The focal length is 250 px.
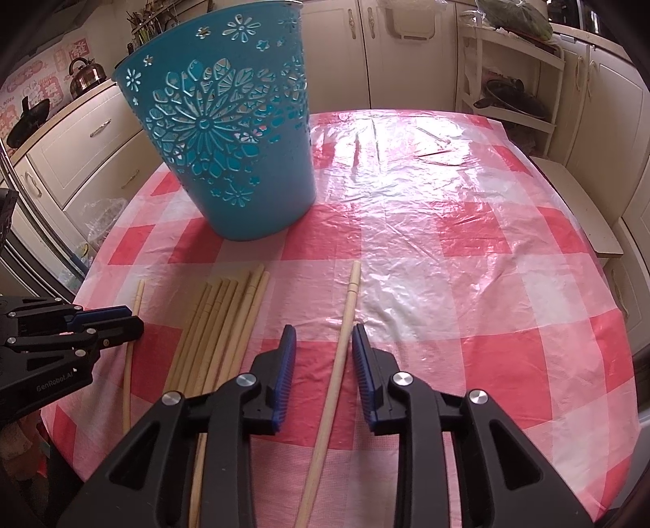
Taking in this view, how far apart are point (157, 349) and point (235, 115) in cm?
15.8

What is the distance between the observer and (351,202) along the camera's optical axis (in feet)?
0.64

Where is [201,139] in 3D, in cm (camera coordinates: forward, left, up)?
(11.2, 6.8, 7.3)

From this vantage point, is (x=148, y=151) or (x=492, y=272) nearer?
(x=492, y=272)

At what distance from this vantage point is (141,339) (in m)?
0.15

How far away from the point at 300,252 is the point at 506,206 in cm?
17.8

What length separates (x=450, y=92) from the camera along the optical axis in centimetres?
73.6

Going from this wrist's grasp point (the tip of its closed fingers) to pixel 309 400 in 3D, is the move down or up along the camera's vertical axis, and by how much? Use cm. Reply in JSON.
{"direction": "down", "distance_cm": 2.8}

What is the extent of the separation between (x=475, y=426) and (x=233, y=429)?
0.07 metres

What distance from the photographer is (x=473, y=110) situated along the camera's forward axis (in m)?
0.62

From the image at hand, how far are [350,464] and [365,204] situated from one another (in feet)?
0.58

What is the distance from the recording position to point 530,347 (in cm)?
10.2

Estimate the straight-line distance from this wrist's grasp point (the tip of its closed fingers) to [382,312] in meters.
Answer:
0.04

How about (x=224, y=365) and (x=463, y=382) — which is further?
(x=224, y=365)

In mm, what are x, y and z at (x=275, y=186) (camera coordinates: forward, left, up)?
(157, 33, 57)

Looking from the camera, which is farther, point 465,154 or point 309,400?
point 465,154

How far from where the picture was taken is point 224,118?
0.11 metres

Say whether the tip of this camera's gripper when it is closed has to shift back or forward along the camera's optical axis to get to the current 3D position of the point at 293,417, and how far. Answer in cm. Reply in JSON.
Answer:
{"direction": "back", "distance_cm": 2.0}

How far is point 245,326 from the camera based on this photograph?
14.4 centimetres

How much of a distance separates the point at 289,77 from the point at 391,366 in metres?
0.16

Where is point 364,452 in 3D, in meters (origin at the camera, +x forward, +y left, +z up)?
(0.093, -0.018, -0.084)

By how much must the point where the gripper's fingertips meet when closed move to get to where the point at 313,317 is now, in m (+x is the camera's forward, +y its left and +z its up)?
(0.013, 0.008, 0.010)

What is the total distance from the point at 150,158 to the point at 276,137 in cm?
137.9

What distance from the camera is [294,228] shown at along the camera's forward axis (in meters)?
0.19

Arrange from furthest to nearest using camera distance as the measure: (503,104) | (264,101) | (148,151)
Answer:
(148,151) → (503,104) → (264,101)

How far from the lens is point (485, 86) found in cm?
56.8

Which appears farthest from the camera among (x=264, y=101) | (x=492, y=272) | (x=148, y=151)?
(x=148, y=151)
